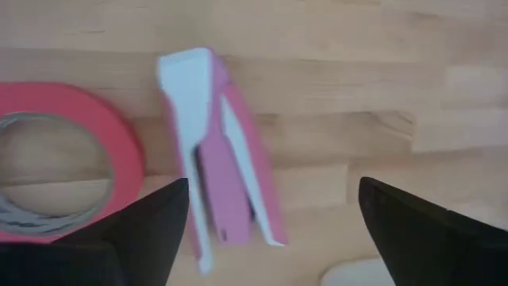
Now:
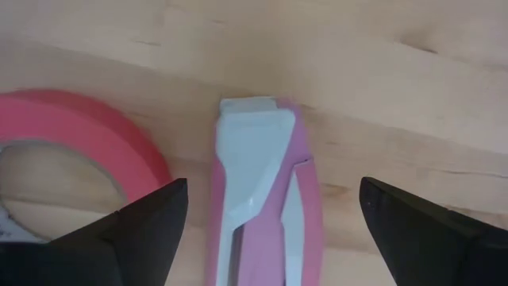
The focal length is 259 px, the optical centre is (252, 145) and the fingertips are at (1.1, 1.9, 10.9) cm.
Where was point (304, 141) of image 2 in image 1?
[223, 70]
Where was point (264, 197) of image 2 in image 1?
[206, 116]
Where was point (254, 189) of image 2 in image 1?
[196, 110]
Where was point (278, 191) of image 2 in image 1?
[214, 111]
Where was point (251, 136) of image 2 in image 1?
[182, 71]
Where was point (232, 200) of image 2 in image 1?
[184, 123]
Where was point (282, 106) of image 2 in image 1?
[200, 48]
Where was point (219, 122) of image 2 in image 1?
[159, 70]
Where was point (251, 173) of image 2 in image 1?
[191, 99]
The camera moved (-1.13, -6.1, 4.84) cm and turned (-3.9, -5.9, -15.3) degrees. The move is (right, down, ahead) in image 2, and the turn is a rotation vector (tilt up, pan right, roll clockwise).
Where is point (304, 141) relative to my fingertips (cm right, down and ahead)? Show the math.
In image 1: (223, 70)
Lens distortion: small
Without the rotation = (223, 70) rotated by (3.9, 5.9, 15.3) degrees = (273, 49)
Disparity in y = 49 - 141 = -92 px
Pixels from centre = 49 - 145 = -96 px
Depth = (focal length * move down - pixels from centre * move ahead) / disparity = (259 * (-6.1) - (-96) * 4.84) / (-92) = (-1579.9 - (-464.64)) / (-92) = -1115.26 / (-92) = 12.1 cm
Right of the camera = (x - centre x) * depth / focal length = (304 - 252) * 12.1 / 259 = 2.4 cm
Down from the camera = (y - centre y) * depth / focal length = (141 - 145) * 12.1 / 259 = -0.2 cm
From the fingertips = (right, down, depth) - fingertips = (2.4, -0.2, 12.1) - (1.1, 1.9, 10.9) = (1.3, -2.1, 1.2) cm
Would the fingertips close on that exact spot? no
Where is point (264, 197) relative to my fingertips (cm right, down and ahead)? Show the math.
In image 1: (206, 116)
Lens distortion: small
Without the rotation = (206, 116) rotated by (3.9, 5.9, 15.3) degrees = (244, 91)
Disparity in y = 91 - 197 = -106 px
Pixels from centre = 91 - 145 = -54 px
Depth = (focal length * move down - pixels from centre * move ahead) / disparity = (259 * (-6.1) - (-54) * 4.84) / (-106) = (-1579.9 - (-261.36)) / (-106) = -1318.54 / (-106) = 12.4 cm
Right of the camera = (x - centre x) * depth / focal length = (264 - 252) * 12.4 / 259 = 0.6 cm
Down from the camera = (y - centre y) * depth / focal length = (197 - 145) * 12.4 / 259 = 2.5 cm
From the fingertips = (right, down, depth) - fingertips = (0.6, 2.5, 12.4) - (1.1, 1.9, 10.9) = (-0.5, 0.6, 1.5) cm
Would the fingertips close on that exact spot? maybe
